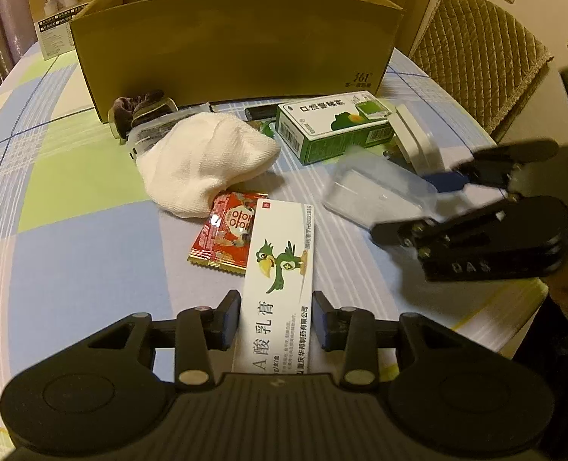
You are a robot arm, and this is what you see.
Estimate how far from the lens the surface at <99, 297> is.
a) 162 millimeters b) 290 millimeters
a

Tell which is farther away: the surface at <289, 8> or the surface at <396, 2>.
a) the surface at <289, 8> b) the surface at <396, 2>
b

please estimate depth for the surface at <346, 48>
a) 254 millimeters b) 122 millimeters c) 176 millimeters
a

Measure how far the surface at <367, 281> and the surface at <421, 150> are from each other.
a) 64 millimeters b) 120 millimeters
b

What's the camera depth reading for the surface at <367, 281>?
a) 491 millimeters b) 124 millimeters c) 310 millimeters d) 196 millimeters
d

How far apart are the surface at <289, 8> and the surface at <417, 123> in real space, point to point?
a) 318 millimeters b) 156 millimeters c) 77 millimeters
b

